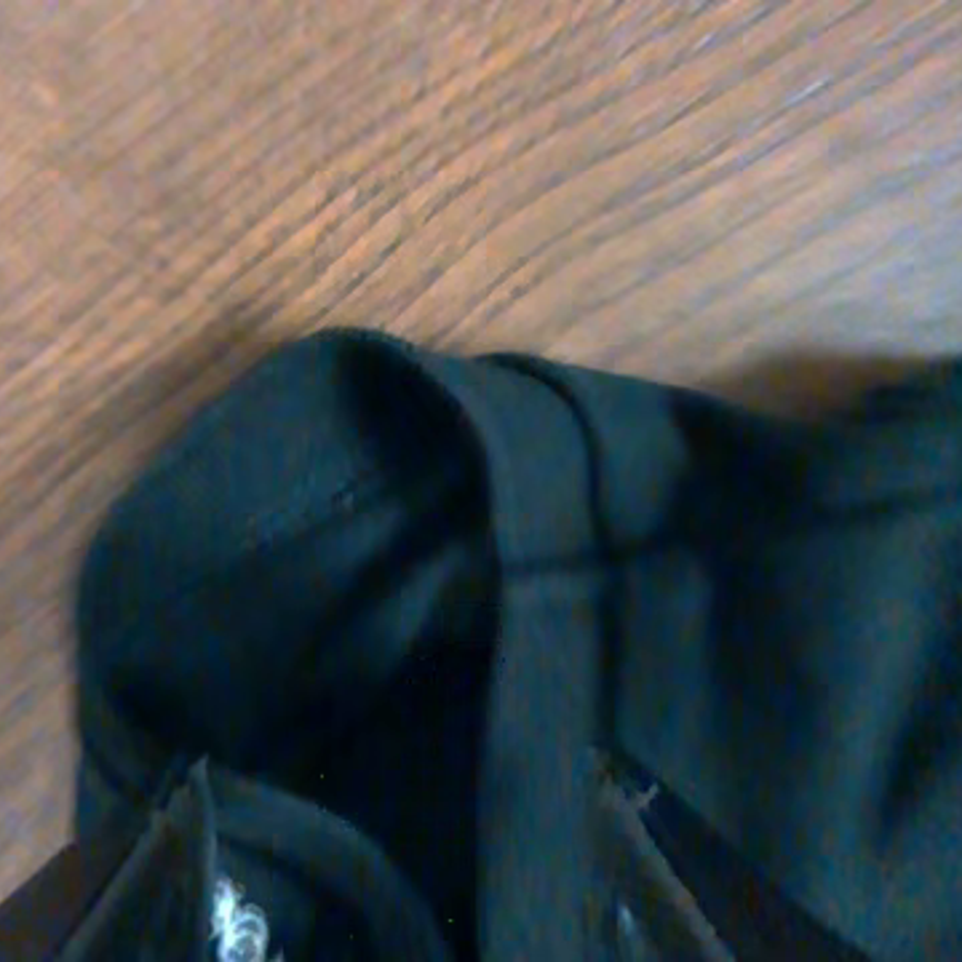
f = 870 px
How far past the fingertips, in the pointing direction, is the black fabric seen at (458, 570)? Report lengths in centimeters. 2.9
